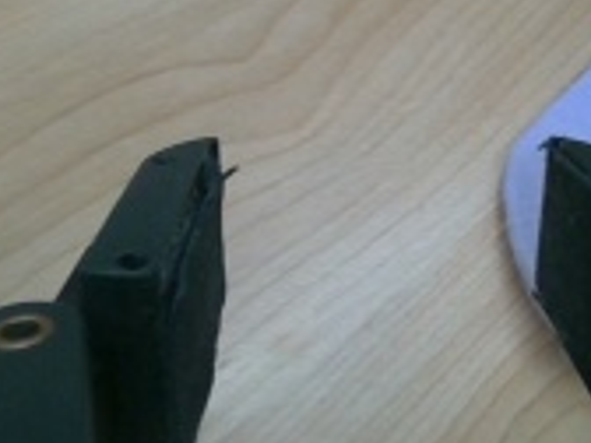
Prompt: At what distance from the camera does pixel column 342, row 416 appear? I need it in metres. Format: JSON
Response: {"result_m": 0.158}

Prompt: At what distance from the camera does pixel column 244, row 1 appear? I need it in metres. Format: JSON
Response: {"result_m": 0.207}

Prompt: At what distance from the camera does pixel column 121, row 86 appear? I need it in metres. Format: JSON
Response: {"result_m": 0.190}

